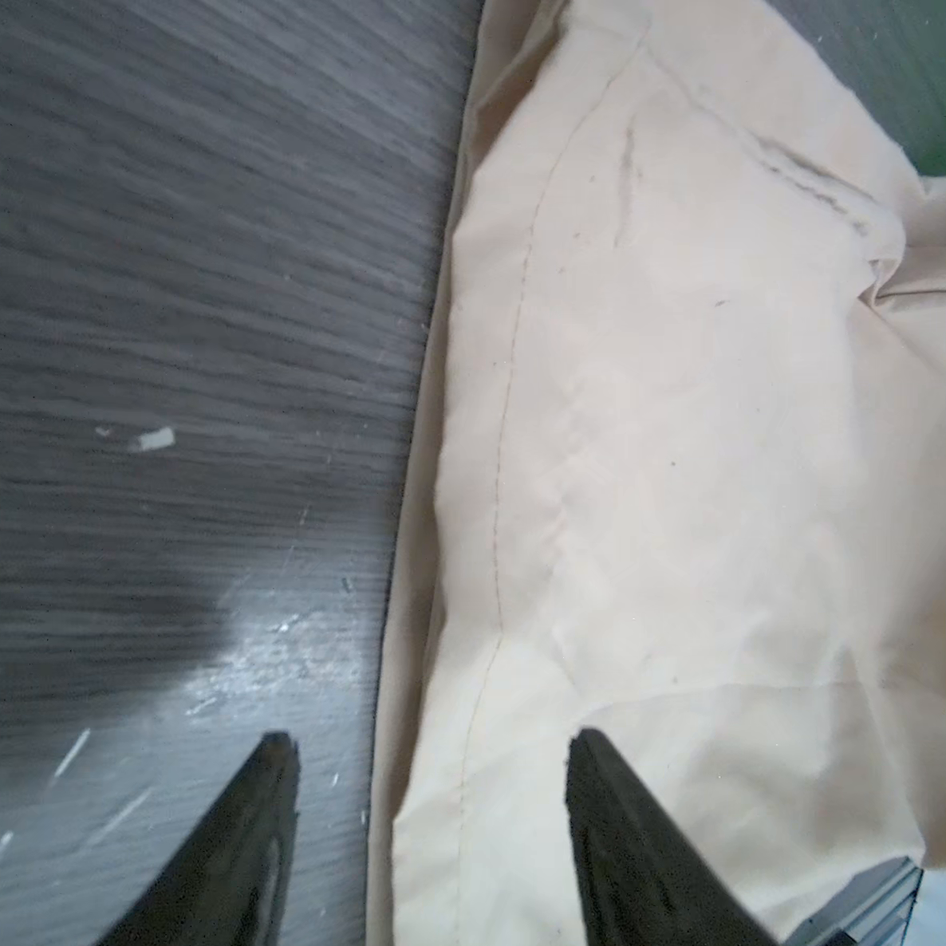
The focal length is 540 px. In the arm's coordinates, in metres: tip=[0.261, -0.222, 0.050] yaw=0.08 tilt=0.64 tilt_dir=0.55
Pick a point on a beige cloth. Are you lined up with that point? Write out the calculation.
Beige cloth: pixel (794, 423)
Going straight down, the gripper lands at: (330, 665)
Offset right in the picture ≈ 0.160 m
Offset up in the picture ≈ 0.043 m
Picture right, in the arm's axes = (cos(yaw), sin(yaw)) = (cos(0.08), sin(0.08)) = (0.997, 0.080)
Picture up, in the arm's axes = (-sin(yaw), cos(yaw)) = (-0.080, 0.997)
Move = offset right × picture right + offset up × picture up = 0.160 × (0.997, 0.080) + 0.043 × (-0.080, 0.997) = (0.156, 0.056) m
Target = tip + move = (0.261, -0.222) + (0.156, 0.056) = (0.417, -0.166) m
Length of the move = √(0.156² + 0.056²) = 0.166 m
Lined up (within 0.02 m)? 0.166 ≥ 0.02, so no
